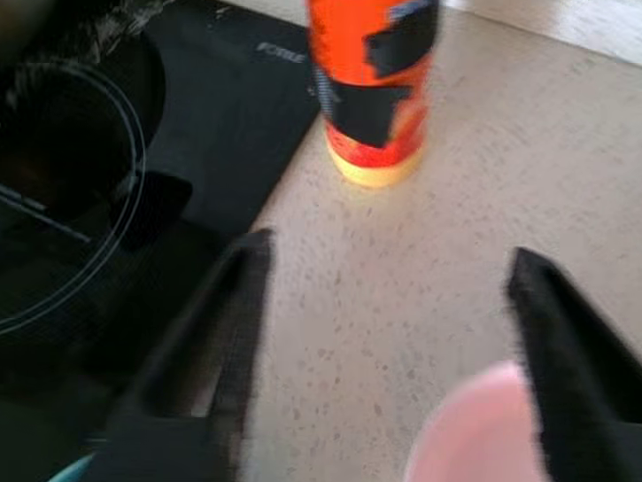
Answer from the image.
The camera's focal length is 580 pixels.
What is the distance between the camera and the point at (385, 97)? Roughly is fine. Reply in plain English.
Somewhere near 25 centimetres.
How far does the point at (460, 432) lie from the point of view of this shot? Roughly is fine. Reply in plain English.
It's 22 centimetres away.
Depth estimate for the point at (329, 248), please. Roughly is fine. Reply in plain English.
Close to 30 centimetres.
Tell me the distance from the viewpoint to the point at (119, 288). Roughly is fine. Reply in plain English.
I'd say 30 centimetres.
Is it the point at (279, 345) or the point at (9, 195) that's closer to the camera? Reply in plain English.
That's the point at (279, 345).
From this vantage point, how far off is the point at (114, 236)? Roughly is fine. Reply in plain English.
Its depth is about 31 centimetres.
